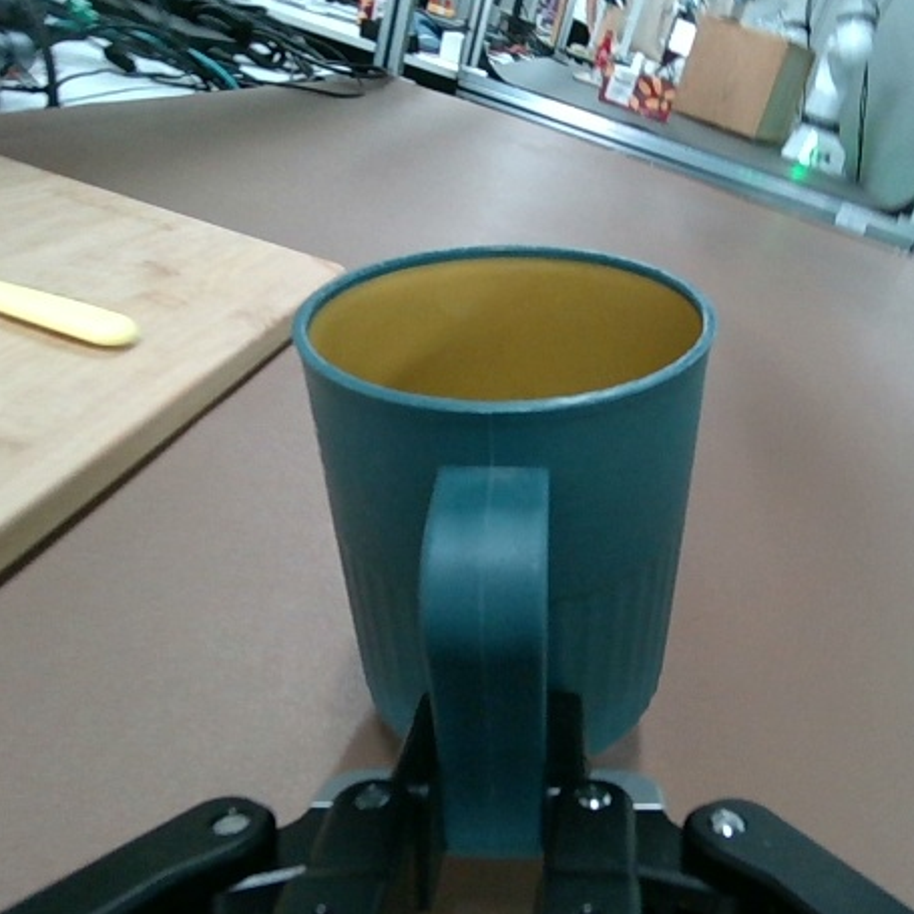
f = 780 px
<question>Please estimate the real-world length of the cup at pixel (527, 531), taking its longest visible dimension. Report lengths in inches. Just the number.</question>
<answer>4.3</answer>
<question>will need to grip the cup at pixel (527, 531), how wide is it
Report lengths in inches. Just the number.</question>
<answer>2.5</answer>
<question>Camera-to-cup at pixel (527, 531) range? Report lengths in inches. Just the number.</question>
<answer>4.1</answer>
